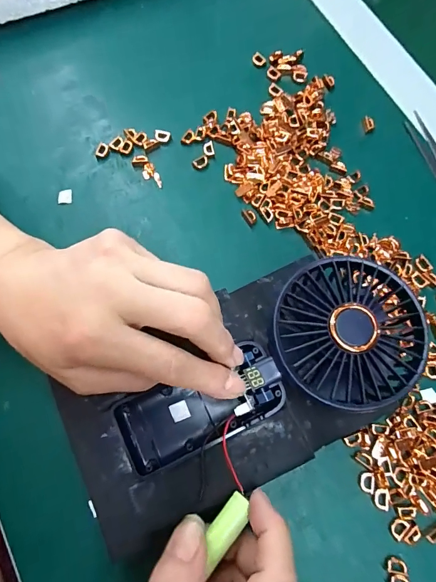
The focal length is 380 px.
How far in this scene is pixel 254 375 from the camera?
212 millimetres

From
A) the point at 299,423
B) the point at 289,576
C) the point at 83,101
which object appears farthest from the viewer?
the point at 83,101

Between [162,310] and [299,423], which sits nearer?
[162,310]

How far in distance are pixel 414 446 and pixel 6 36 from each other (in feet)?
1.50

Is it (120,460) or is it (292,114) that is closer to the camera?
(120,460)

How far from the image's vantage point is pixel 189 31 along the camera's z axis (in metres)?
0.35

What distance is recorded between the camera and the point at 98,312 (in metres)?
0.17

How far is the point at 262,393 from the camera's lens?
219 mm

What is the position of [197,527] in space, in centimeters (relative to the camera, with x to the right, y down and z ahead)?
(-1.0, 11.2, 17.8)

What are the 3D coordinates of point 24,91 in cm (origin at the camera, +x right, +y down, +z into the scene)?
(-16.4, -16.7, 32.2)

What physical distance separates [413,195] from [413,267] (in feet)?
0.20

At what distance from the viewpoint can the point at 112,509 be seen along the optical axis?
0.21 metres

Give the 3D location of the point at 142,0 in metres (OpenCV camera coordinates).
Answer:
(-0.070, -0.266, 0.357)

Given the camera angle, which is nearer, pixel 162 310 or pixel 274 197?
pixel 162 310

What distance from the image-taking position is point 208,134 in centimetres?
30.7

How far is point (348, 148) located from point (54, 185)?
0.23m

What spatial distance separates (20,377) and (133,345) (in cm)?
12.4

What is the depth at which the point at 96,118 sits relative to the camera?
12.62 inches

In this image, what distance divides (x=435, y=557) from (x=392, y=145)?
28.9 centimetres

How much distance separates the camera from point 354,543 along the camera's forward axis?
0.24m

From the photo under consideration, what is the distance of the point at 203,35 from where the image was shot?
35.1 cm

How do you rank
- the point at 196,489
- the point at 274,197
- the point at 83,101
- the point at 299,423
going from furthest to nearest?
the point at 83,101 → the point at 274,197 → the point at 299,423 → the point at 196,489

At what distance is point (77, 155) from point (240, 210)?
0.451 ft
